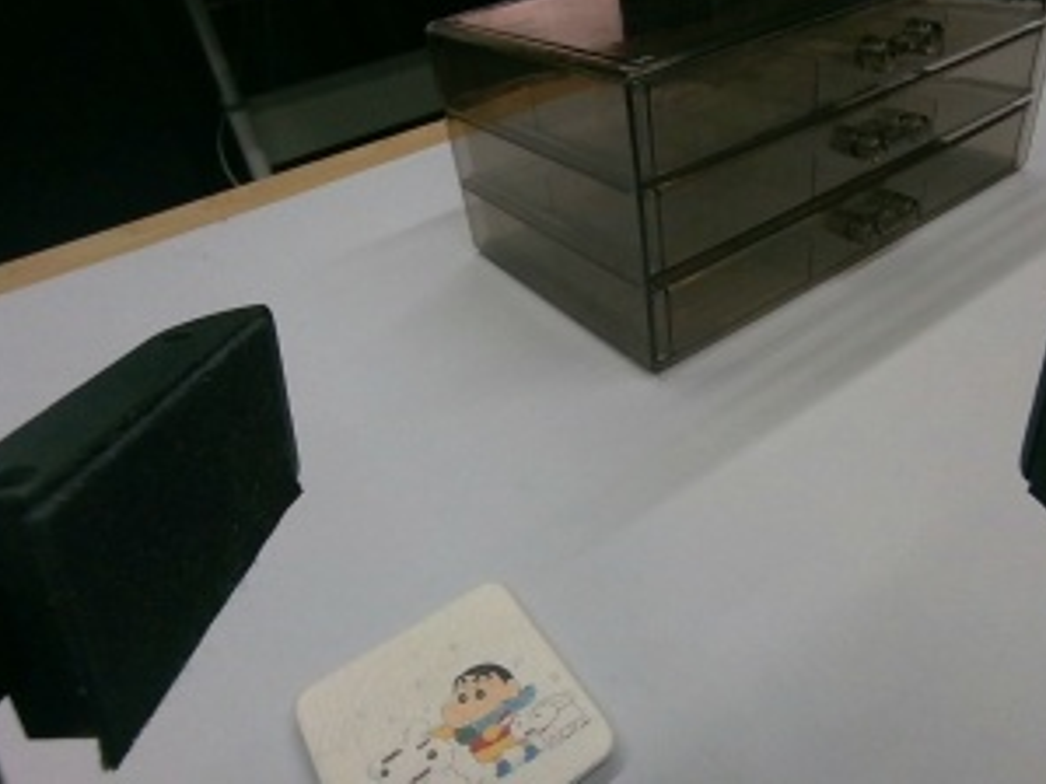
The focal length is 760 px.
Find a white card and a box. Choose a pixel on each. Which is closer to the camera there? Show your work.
White card: pixel (460, 708), depth ≈ 17.6 cm
Box: pixel (732, 110), depth ≈ 24.1 cm
Compare the depths: 17.6 < 24.1
Answer: white card
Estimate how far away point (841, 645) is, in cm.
18.4
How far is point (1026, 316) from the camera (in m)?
0.280
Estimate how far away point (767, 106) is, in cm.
25.0
